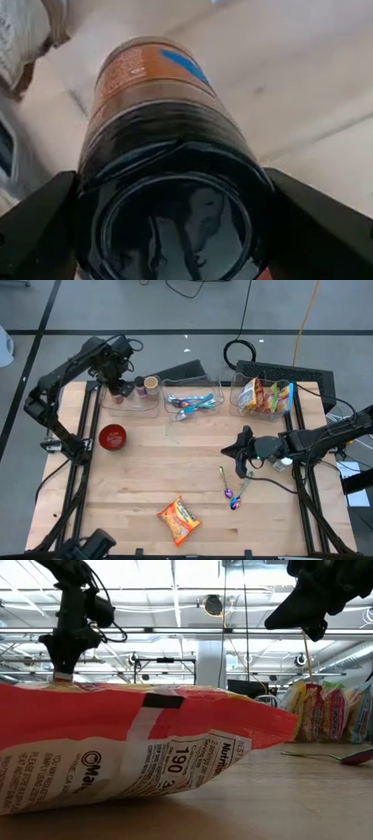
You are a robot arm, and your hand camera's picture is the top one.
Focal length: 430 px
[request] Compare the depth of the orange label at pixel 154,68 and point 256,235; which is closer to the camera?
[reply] point 256,235
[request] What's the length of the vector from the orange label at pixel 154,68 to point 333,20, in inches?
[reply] 6.2 in
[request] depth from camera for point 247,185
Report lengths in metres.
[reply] 0.089 m
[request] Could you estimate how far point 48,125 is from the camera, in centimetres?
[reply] 27.1 cm
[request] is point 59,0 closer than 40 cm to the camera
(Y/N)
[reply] Y
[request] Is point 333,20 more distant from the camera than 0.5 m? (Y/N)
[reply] N
